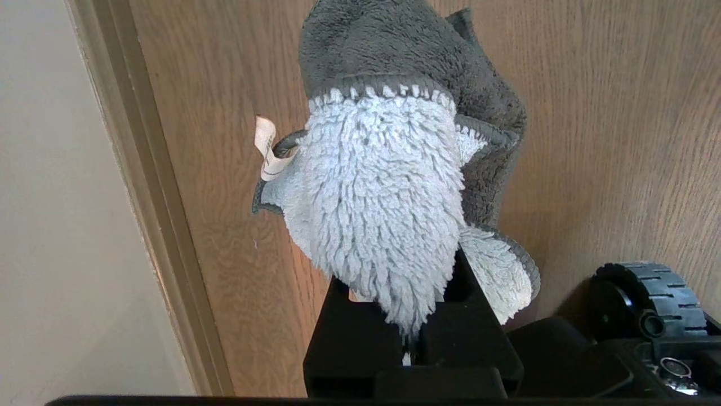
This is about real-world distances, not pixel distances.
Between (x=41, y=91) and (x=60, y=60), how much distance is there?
0.036m

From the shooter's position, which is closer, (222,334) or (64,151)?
(64,151)

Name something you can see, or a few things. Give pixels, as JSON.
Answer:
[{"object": "shaggy whitish cloth", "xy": [383, 198]}]

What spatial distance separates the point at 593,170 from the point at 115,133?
0.557 m

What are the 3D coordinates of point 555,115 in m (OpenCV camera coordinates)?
(0.228, -0.109, 0.433)

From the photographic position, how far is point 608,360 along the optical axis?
13.41 inches

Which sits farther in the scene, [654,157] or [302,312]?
[302,312]

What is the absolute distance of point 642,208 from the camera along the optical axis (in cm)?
48.8

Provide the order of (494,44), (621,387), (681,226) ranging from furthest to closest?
1. (681,226)
2. (494,44)
3. (621,387)

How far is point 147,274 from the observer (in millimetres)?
441

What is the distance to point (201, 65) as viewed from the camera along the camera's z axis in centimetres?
40.1

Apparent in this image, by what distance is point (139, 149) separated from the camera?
408 millimetres

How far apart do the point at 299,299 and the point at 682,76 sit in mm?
555

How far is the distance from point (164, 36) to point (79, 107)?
0.370 ft

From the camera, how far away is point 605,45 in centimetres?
40.1

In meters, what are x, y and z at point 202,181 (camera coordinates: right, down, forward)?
(-0.202, -0.033, 0.463)

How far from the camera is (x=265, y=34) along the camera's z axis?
389 millimetres

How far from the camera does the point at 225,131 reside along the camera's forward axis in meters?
0.435
